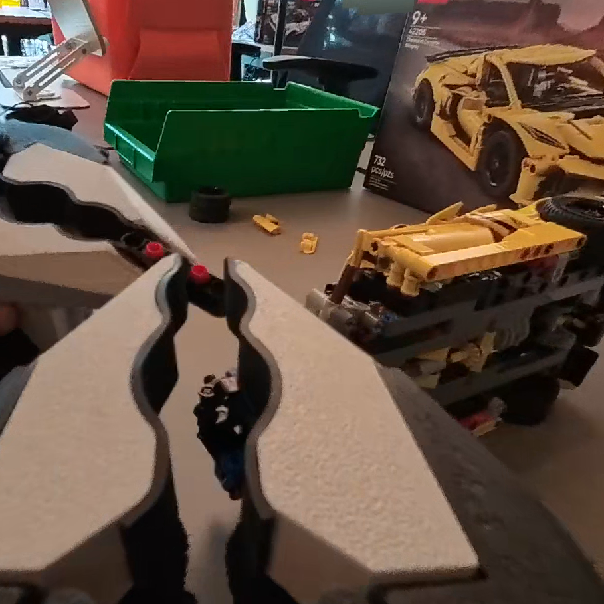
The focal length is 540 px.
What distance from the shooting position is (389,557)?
0.217 ft

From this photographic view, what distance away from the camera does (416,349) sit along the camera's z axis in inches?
9.67

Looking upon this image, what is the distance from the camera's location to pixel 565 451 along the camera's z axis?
32.5 centimetres

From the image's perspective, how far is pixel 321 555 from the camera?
66 mm

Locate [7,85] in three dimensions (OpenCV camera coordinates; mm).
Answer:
(-694, -503, 1169)

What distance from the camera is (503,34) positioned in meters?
0.589

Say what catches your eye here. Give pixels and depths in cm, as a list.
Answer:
- empty green plastic bin (232,131): 59.2 cm

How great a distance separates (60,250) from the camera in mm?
149

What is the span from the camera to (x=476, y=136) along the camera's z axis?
62.4cm

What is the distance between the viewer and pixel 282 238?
1.802ft
